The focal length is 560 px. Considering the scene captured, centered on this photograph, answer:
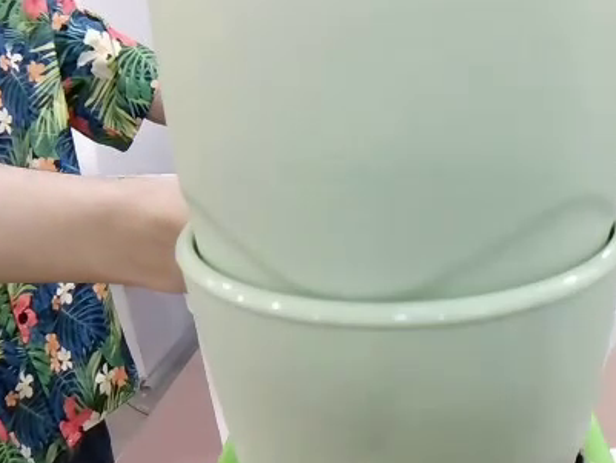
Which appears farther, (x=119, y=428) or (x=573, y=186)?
(x=119, y=428)

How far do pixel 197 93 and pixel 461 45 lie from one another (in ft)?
0.111

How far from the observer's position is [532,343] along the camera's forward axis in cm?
7.0

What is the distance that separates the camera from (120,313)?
2172mm

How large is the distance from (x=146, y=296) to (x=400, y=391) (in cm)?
234.2

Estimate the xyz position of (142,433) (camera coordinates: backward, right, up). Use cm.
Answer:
(-59.0, -19.3, -22.6)

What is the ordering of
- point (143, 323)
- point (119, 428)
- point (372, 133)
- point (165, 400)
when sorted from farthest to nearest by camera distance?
point (143, 323) → point (119, 428) → point (165, 400) → point (372, 133)

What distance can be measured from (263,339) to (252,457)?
3.0cm

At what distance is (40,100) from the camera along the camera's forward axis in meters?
0.598

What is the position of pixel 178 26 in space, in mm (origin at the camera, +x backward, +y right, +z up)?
(-68, -17, 26)

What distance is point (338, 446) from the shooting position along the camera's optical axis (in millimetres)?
77

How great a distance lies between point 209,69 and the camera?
0.220ft

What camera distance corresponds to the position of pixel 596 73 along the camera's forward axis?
0.206ft

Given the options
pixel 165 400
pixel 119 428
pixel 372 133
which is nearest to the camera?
pixel 372 133

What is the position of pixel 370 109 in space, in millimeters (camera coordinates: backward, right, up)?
(-60, 7, 13)

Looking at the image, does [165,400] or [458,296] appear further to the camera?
[165,400]

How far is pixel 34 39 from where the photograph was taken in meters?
0.598

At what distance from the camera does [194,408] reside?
630 millimetres

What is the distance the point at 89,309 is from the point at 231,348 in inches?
26.93

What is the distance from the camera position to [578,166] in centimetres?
6.6

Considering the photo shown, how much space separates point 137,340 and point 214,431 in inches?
69.55

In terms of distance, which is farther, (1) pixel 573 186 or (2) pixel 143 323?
(2) pixel 143 323
